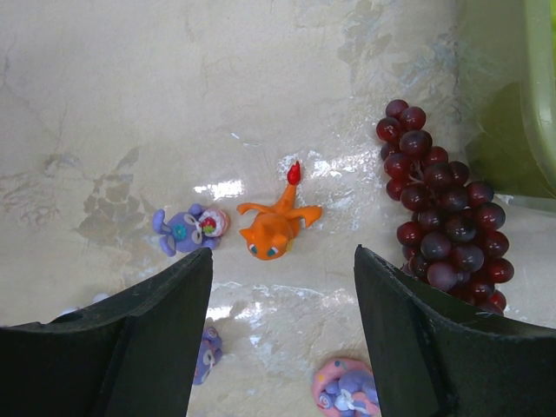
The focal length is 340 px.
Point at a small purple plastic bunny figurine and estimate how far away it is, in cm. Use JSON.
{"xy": [209, 356], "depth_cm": 31.0}
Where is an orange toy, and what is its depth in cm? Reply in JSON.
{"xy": [274, 228], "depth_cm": 27.1}
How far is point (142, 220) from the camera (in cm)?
35.7
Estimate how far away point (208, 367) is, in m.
0.305
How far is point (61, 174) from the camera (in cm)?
37.3
